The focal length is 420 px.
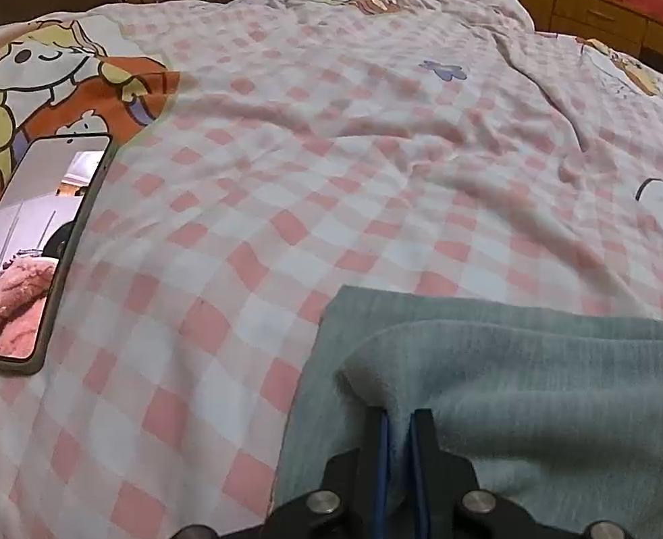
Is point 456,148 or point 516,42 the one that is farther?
point 516,42

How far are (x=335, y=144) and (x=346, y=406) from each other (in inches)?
8.16

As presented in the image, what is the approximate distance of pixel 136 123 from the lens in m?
0.264

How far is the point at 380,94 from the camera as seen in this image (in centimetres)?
35.7

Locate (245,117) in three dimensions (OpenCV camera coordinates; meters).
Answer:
(-0.068, -0.116, 0.298)

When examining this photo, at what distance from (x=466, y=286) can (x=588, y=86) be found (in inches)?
19.84

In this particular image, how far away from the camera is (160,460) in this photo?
0.114 m

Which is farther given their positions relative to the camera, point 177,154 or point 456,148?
point 456,148

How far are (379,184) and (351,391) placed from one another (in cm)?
16.2

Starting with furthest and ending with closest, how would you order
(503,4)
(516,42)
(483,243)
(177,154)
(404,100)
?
(503,4) > (516,42) > (404,100) > (177,154) > (483,243)

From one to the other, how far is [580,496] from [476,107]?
0.343 meters

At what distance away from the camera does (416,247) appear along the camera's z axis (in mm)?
187

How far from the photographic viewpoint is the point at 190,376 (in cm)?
12.7

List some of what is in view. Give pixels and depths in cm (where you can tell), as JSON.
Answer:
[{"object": "grey pants", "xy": [579, 413], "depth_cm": 11.1}, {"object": "bedspread", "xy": [343, 136], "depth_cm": 29.9}, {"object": "phone", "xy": [29, 251]}]

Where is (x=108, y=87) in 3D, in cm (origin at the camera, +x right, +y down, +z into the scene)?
(-17.6, -14.3, 26.5)

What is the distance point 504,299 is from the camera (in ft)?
0.526

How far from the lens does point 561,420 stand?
110 millimetres

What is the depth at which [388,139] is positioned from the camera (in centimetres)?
29.4
